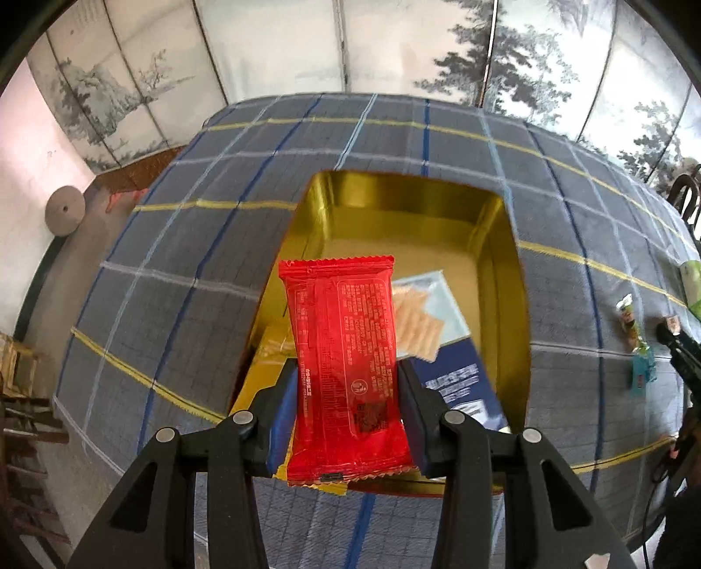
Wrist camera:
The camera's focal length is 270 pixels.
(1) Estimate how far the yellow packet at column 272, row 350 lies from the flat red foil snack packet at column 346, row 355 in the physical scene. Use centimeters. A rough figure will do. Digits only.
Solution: 6
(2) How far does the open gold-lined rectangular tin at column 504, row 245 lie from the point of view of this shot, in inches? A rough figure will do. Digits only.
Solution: 8
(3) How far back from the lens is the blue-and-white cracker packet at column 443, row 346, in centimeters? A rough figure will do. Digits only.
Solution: 14
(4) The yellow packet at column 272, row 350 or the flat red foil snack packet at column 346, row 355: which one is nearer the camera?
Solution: flat red foil snack packet
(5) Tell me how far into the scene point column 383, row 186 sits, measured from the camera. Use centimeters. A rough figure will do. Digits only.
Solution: 23
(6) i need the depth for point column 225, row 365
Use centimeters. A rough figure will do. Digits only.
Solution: 20
